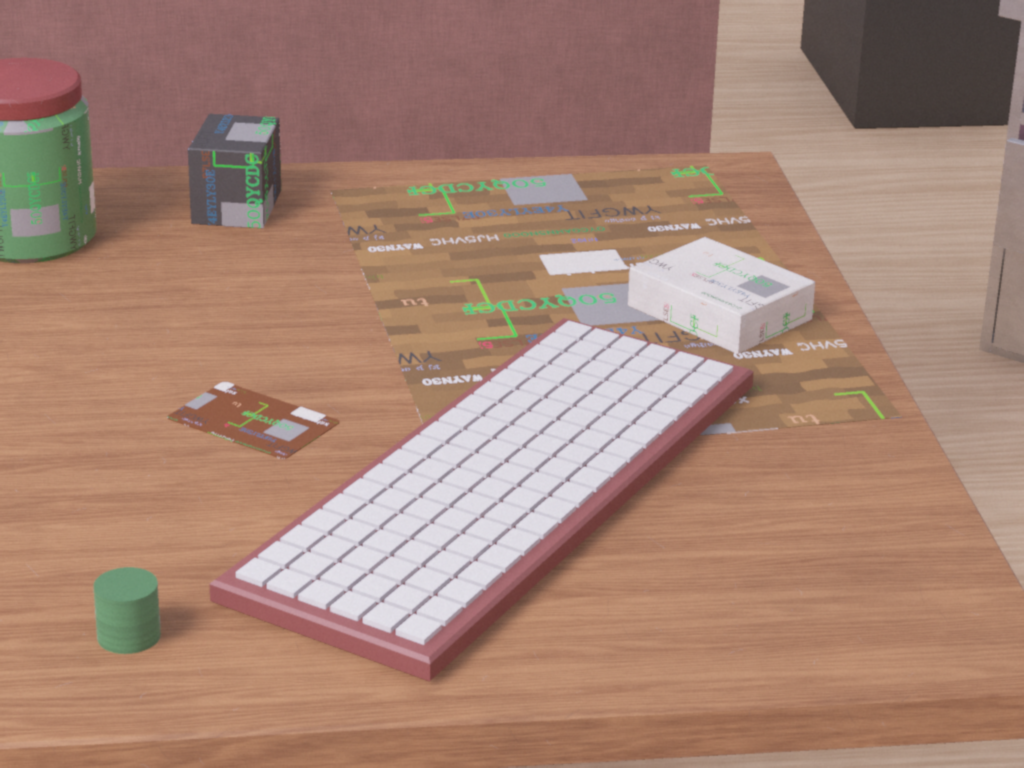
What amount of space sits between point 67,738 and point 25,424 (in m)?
0.30

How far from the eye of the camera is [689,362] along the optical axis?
1.37 m

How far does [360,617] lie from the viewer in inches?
44.31

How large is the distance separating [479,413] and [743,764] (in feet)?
3.30

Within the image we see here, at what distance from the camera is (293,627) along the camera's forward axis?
113.5cm

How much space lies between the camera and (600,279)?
59.41 inches

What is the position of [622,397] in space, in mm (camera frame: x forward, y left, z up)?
(1332, -64, -8)

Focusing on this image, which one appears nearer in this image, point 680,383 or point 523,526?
point 523,526

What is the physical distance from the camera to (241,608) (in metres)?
1.15

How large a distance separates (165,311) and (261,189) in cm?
14.2

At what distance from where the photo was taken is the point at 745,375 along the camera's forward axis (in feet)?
4.48

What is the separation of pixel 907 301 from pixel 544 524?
2019 millimetres

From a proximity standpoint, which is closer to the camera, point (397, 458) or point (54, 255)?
point (397, 458)

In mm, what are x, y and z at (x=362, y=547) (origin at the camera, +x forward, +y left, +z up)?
(1178, 76, -83)

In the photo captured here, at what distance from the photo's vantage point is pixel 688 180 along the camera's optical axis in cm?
166.0

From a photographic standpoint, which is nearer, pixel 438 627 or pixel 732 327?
pixel 438 627

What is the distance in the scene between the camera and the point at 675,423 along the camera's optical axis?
51.51 inches
